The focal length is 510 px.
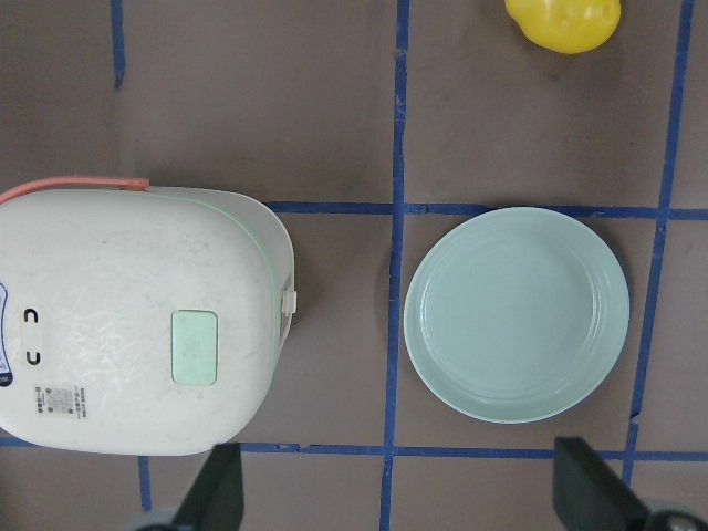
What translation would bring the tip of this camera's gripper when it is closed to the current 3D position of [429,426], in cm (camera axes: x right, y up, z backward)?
(5.8, -10.3, -34.7)

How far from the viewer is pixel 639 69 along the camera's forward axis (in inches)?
17.30

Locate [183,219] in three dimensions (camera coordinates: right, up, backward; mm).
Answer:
(-100, 24, -289)

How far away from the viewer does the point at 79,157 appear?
460mm

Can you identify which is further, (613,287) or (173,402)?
(613,287)

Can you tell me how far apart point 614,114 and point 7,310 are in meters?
0.479

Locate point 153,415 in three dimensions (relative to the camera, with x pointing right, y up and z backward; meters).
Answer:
(-0.124, -0.091, -0.304)

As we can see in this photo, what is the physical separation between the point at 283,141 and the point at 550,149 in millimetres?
237

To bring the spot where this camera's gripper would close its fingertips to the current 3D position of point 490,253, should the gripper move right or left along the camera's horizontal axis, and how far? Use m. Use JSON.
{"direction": "right", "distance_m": 0.107}

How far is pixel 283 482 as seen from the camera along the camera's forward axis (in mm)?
521

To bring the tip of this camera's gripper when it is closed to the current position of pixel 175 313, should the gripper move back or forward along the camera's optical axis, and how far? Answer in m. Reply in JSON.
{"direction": "forward", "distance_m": 0.132}

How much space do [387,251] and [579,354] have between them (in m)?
0.205

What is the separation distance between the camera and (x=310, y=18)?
43.6cm

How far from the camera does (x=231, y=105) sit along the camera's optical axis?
45.0 cm

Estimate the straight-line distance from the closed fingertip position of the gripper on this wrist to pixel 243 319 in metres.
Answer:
0.161

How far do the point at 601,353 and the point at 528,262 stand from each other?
11.1 centimetres

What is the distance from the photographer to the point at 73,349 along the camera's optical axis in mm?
295

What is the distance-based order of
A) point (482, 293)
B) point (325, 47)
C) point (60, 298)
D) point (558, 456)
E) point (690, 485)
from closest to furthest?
point (558, 456), point (60, 298), point (325, 47), point (482, 293), point (690, 485)

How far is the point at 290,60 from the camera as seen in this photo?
0.442m

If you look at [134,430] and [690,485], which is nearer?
[134,430]

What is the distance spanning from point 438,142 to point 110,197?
275 millimetres

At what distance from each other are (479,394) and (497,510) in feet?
0.448

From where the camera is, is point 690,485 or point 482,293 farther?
point 690,485

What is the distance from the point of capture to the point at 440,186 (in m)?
0.462

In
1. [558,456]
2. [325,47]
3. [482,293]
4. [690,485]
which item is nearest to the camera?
[558,456]

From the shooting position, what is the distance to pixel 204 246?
28.8cm

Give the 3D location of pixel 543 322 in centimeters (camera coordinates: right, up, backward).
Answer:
(17.1, -5.6, -47.7)
